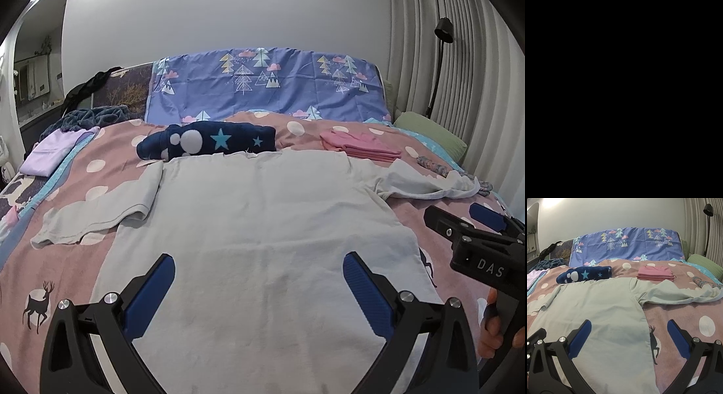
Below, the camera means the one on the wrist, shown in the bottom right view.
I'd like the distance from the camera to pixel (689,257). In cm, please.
Maybe 104.4 cm.
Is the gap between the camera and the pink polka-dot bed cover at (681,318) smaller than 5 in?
No
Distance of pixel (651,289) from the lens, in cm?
Estimated at 32.4 cm.
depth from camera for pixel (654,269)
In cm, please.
60.7 cm or so.
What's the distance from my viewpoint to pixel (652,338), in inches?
Somewhere near 8.5 in.
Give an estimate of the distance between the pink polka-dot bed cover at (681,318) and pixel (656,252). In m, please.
I get 0.989 m.
